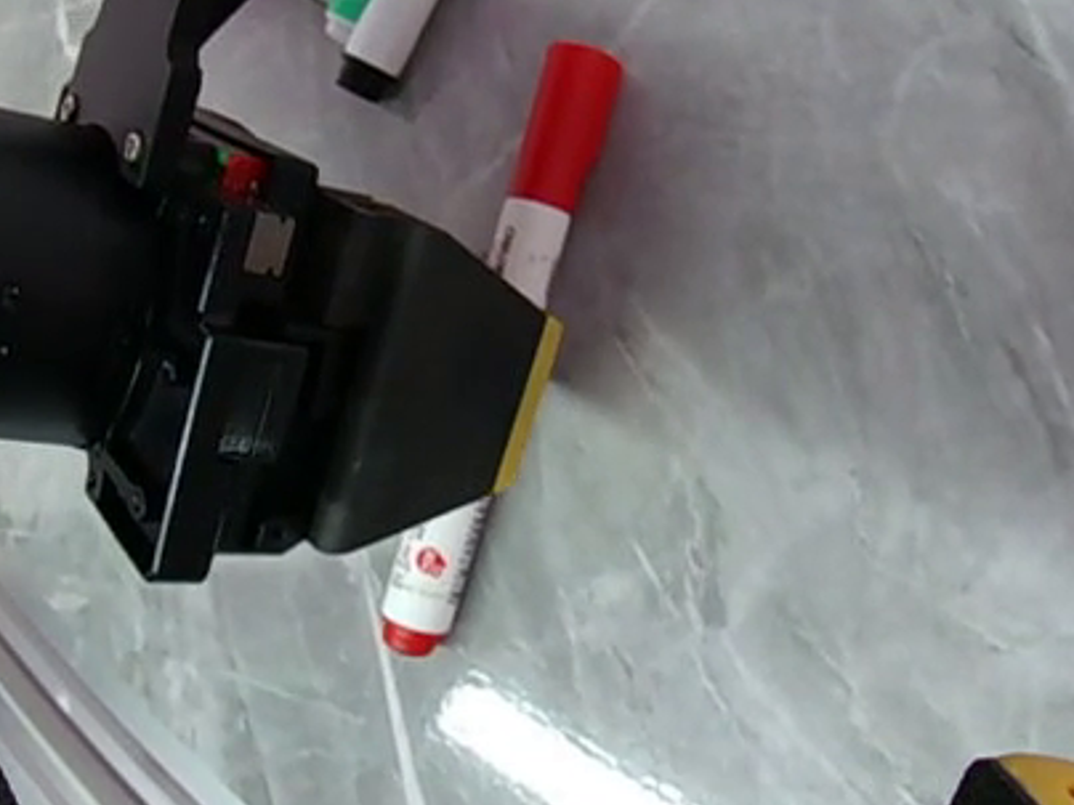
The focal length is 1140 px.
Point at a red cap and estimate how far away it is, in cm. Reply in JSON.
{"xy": [583, 81], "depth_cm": 25.3}
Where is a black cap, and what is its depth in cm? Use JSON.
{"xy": [362, 81], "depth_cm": 29.3}
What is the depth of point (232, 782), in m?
0.288
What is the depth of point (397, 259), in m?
0.181
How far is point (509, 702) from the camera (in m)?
0.245
